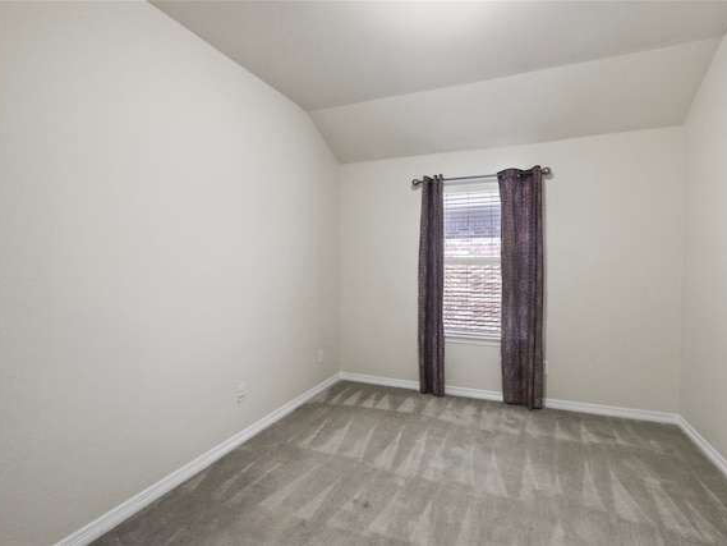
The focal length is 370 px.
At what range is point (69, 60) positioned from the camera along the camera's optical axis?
1581 mm

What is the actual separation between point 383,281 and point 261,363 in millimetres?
1602

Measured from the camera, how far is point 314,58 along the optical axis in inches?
98.8

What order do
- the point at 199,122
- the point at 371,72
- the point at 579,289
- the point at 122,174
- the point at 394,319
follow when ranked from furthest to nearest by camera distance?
the point at 394,319 > the point at 579,289 > the point at 371,72 > the point at 199,122 > the point at 122,174

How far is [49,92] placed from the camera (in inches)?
59.5

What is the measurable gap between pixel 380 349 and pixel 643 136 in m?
2.98

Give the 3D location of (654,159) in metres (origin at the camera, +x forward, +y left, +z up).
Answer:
(3.02, -2.34, 0.91)

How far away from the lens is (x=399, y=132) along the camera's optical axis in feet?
11.3

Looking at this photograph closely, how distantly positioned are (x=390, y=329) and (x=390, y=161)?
175 centimetres

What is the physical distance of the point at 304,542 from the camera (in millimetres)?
1684

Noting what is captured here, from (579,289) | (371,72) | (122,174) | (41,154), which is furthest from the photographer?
(579,289)

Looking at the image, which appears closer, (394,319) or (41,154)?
(41,154)

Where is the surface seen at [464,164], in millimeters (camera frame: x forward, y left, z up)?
(3572, -970, 1046)

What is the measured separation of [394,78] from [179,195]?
1791 mm

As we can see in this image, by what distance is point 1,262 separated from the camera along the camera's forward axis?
137 centimetres

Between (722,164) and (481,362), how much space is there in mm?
2245

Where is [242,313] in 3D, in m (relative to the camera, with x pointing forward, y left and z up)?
(2.63, 0.88, -0.29)

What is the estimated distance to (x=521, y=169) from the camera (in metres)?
3.36

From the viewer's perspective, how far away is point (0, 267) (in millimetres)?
1370

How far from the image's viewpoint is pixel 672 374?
3014mm

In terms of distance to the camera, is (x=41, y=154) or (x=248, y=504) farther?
(x=248, y=504)

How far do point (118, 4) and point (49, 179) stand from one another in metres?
0.97

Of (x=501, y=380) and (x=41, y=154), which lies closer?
(x=41, y=154)
